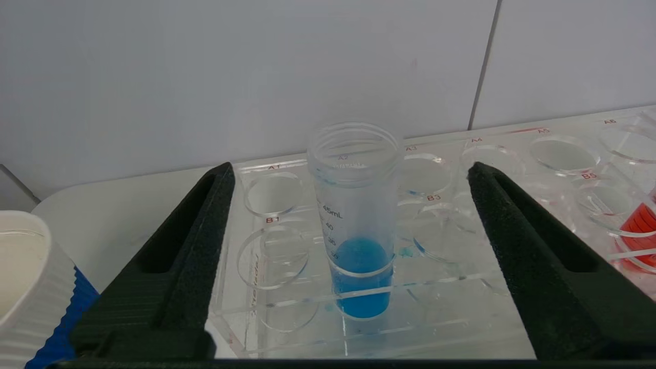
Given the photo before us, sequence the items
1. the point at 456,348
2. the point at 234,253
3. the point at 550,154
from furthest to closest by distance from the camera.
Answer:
1. the point at 550,154
2. the point at 234,253
3. the point at 456,348

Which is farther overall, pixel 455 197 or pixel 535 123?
pixel 535 123

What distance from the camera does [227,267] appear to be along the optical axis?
229 millimetres

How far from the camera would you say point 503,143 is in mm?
282

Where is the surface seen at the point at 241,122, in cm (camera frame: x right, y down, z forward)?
(-7.0, -5.0, 27.7)

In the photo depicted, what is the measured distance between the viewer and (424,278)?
20.1 cm

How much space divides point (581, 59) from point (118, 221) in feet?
1.306

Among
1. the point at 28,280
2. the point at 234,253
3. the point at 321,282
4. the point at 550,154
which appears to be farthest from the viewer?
the point at 550,154

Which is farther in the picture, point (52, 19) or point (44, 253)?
point (52, 19)

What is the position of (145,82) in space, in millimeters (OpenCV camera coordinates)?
(-133, -74, 245)

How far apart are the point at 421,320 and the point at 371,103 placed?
0.166m

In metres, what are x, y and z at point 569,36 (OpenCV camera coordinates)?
(0.183, -0.109, 0.245)

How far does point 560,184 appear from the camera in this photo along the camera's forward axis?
25.8cm

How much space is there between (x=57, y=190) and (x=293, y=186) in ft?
0.760

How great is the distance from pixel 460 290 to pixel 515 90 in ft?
0.588

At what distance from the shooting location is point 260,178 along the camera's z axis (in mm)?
287

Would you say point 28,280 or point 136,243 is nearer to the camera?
point 28,280

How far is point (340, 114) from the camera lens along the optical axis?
0.913 feet

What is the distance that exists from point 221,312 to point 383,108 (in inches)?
7.72

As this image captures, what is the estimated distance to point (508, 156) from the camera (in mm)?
274

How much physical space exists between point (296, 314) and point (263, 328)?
21 millimetres

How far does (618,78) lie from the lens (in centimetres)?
27.7

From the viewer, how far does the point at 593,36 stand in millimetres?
247
